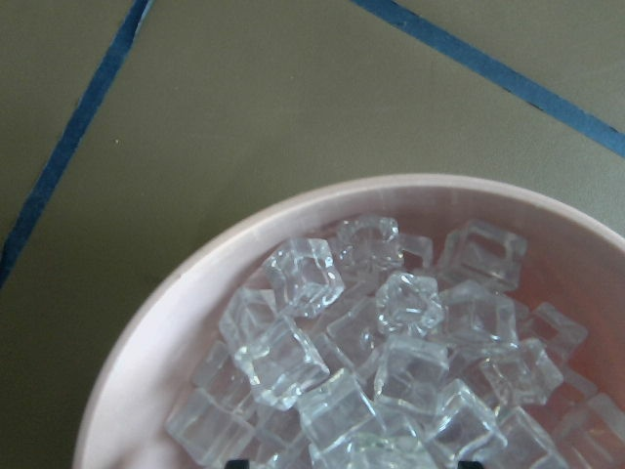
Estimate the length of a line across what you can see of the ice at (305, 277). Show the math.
True size ≈ 2.5 cm
Opposite edges: (274, 289), (334, 266)
Apparent size = √((334 - 274)² + (289 - 266)²) = 64 px
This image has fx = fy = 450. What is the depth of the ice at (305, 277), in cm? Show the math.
Depth = focal length · true size / apparent size = 450 · 2.5 / 64 = 17.6 cm
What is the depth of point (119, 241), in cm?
22.6
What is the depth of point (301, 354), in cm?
16.6
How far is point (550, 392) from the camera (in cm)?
16.8
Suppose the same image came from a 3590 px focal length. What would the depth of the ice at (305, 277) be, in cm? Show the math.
Depth = focal length · true size / apparent size = 3590 · 2.5 / 64 = 140.2 cm
